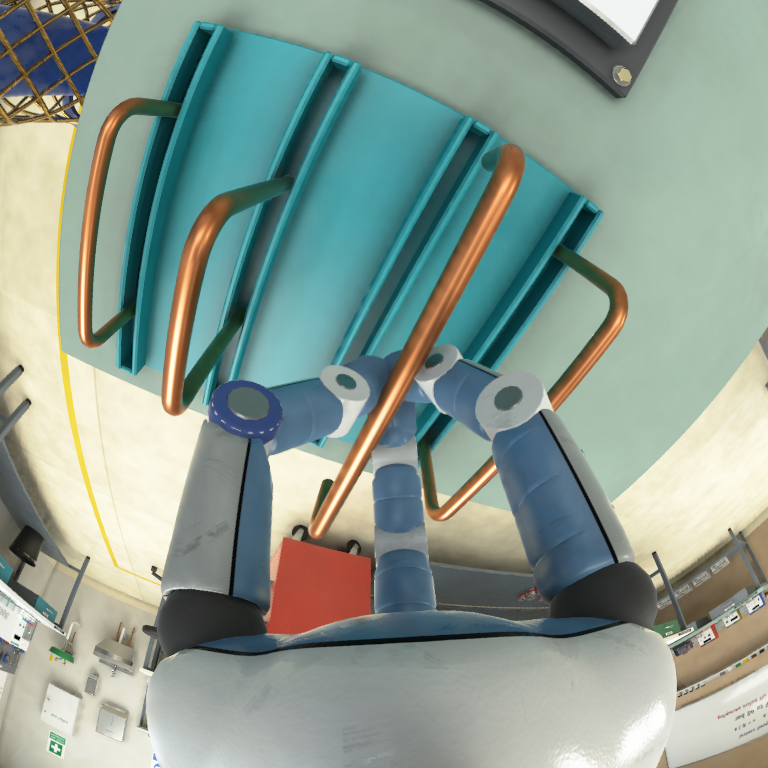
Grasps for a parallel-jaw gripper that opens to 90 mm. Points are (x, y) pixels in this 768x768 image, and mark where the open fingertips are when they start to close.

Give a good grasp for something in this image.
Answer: [[175, 249], [270, 273]]

